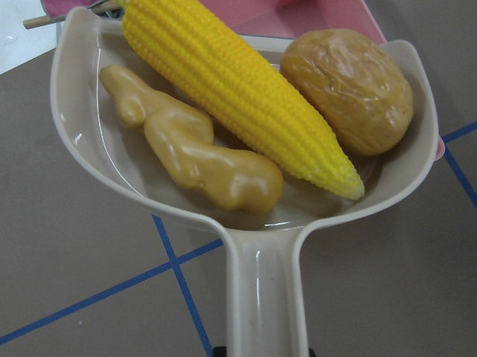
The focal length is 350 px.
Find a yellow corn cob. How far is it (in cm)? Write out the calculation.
Position in the image: (238, 97)
Opposite edges: (219, 121), (269, 63)
Span in pixels = √((269 - 219)² + (121 - 63)²) = 77 px
True span ≈ 4.1 cm
Depth = focal length × true span / span in pixels = 350 × 4.1 / 77 = 18.6 cm
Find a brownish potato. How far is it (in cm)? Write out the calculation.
Position in the image: (346, 89)
Opposite edges: (309, 33), (399, 141)
Span in pixels = √((399 - 309)² + (141 - 33)²) = 141 px
True span ≈ 7.8 cm
Depth = focal length × true span / span in pixels = 350 × 7.8 / 141 = 19.4 cm
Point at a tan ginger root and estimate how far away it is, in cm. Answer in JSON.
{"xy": [194, 156], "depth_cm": 17.2}
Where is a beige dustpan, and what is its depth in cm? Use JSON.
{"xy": [264, 282], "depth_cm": 13.5}
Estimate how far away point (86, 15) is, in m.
0.19
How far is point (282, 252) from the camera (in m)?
0.14
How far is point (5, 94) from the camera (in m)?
0.55
